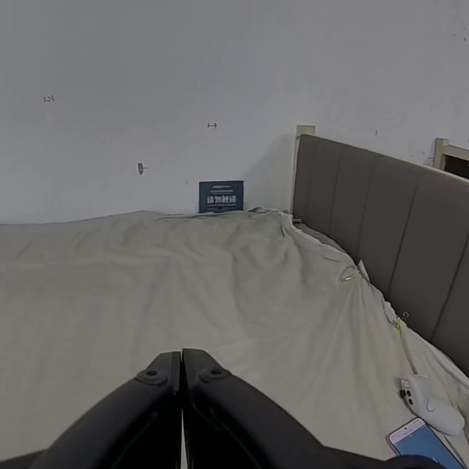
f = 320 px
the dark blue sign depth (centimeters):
127.0
